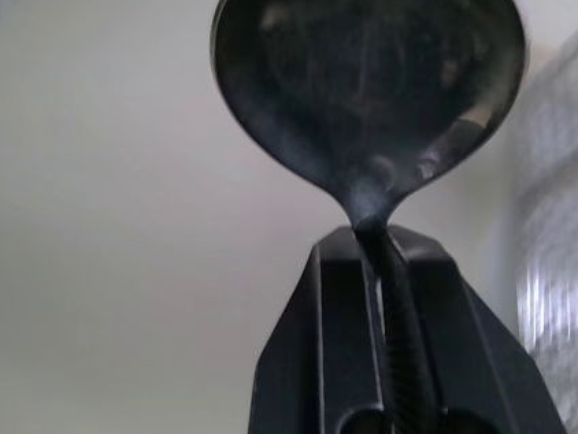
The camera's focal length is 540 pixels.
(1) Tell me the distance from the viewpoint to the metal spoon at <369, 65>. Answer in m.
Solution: 0.090 m
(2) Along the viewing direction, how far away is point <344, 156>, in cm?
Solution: 9.4 cm
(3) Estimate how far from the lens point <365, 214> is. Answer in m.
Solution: 0.093 m
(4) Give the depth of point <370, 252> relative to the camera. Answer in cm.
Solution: 9.2 cm
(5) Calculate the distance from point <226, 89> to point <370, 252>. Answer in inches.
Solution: 1.5 in
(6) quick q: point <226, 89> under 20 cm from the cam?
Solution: Yes
